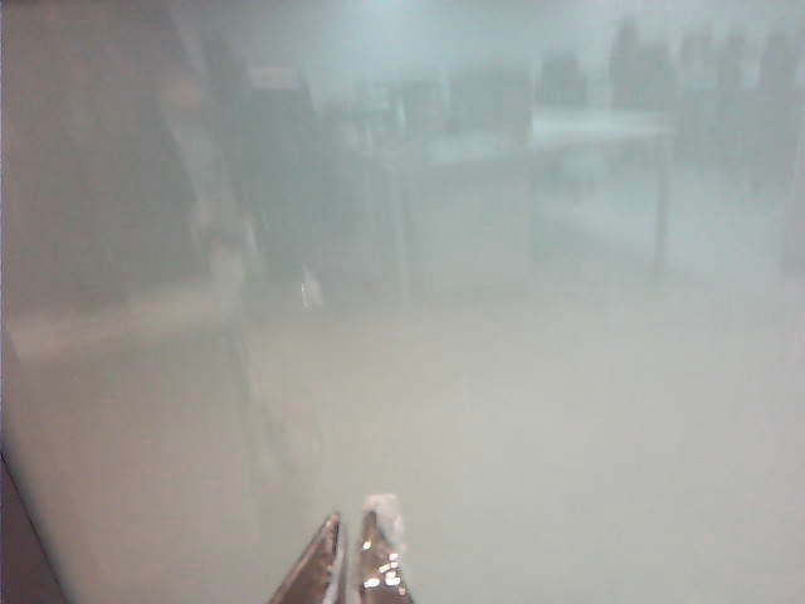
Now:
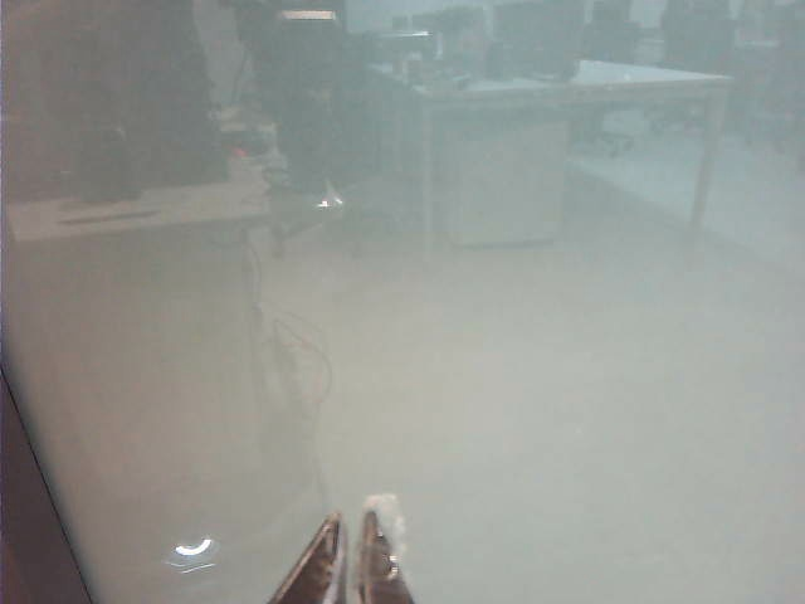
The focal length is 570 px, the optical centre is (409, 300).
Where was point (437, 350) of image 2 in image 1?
[413, 481]
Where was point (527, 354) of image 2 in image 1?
[489, 475]
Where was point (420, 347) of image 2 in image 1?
[399, 480]
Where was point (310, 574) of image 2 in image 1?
on the gripper
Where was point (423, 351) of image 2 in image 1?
[401, 483]
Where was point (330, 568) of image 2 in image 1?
on the gripper
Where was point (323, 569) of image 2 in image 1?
on the gripper
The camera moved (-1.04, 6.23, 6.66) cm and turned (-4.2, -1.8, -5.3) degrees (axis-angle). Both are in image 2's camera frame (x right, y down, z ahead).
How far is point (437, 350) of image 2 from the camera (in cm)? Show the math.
Same point in image 1: (413, 481)
Lens distortion: small
Corrected for the turn = (413, 481) rotated by (4.2, 1.8, 5.3) degrees = (416, 436)
Parallax in y = 436 - 350 = 86 px
Pixels from centre = 436 - 300 = 136 px
Depth = (focal length × move down - pixels from centre × move ahead) / parallax = (570 × 6.23 - 136 × 6.66) / 86 = (3551.1 - 905.76) / 86 = 2645.34 / 86 = 30.8 cm
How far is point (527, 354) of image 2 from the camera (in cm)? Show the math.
Same point in image 1: (489, 475)
Lens distortion: small
Corrected for the turn = (489, 475) rotated by (4.2, 1.8, 5.3) degrees = (491, 438)
Parallax in y = 438 - 354 = 84 px
Pixels from centre = 438 - 300 = 138 px
Depth = (focal length × move down - pixels from centre × move ahead) / parallax = (570 × 6.23 - 138 × 6.66) / 84 = (3551.1 - 919.08) / 84 = 2632.02 / 84 = 31.3 cm
